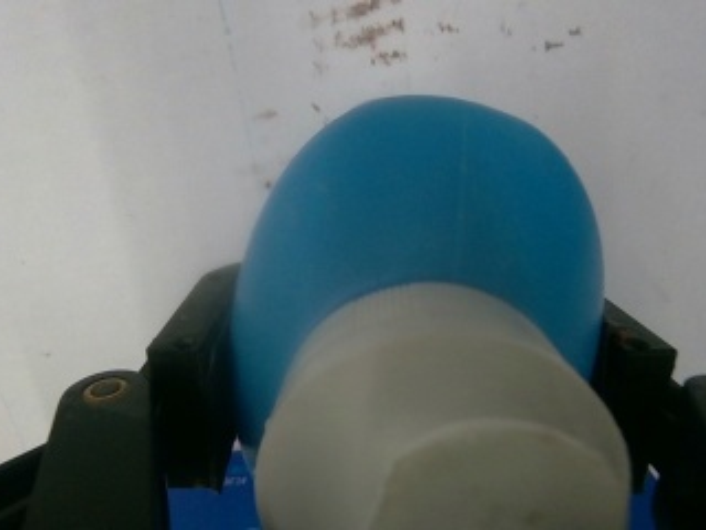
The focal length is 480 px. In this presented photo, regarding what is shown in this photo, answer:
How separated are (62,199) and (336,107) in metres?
0.146

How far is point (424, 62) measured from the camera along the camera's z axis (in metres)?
0.211

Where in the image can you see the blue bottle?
(420, 210)

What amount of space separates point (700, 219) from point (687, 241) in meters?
0.011

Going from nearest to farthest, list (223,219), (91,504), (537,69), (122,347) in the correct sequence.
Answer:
(91,504) < (537,69) < (223,219) < (122,347)

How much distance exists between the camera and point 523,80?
0.211 m

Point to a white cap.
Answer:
(442,427)

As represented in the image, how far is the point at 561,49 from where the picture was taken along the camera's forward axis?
8.17 inches

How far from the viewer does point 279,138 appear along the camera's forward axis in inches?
8.74

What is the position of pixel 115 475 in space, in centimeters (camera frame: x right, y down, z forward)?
(-2.8, 2.5, 5.4)

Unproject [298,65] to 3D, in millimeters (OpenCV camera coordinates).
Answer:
(-24, -89, 214)

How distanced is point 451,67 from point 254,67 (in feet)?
0.287

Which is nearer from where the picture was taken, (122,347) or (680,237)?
(680,237)

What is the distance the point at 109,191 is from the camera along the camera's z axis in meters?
0.234

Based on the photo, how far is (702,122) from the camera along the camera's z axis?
8.35 inches

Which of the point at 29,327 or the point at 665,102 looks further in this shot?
the point at 29,327

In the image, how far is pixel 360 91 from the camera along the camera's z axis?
0.215 meters

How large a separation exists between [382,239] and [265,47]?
16.9 centimetres

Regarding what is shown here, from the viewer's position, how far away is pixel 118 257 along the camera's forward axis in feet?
0.797
